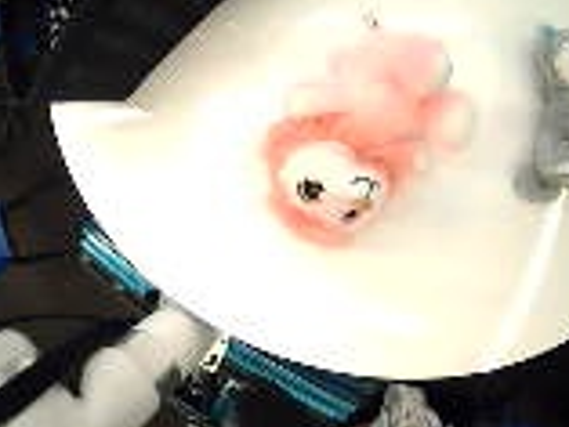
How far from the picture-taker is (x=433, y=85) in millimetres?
148

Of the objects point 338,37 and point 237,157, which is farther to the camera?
point 237,157

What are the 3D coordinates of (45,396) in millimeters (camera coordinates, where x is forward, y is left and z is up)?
(159, 215, -168)

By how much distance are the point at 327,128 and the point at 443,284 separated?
19.0 centimetres

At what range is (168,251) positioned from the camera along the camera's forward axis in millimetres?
330

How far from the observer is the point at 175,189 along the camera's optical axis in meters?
0.31

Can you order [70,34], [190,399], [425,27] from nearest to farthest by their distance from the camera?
1. [70,34]
2. [425,27]
3. [190,399]

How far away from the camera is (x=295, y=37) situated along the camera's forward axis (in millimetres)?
241

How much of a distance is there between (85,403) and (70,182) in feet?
6.00

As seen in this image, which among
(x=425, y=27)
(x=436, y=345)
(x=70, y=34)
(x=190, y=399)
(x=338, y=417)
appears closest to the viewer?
(x=70, y=34)

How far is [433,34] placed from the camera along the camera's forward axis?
0.20m

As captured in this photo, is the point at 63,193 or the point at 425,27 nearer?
the point at 425,27

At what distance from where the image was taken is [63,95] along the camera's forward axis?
21.6 cm

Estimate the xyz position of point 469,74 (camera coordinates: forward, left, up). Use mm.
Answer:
(203, -167, 125)

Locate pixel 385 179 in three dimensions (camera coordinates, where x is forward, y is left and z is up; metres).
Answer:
(0.187, -0.072, 0.024)

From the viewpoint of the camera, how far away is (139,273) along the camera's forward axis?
438 millimetres

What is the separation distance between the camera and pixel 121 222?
34.6 centimetres

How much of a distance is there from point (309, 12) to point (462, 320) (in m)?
0.34

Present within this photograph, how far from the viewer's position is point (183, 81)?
0.928ft

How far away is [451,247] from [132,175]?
0.38 metres

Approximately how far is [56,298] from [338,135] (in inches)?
104.59

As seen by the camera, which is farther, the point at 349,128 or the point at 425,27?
the point at 425,27

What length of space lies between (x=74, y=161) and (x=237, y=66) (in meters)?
0.31
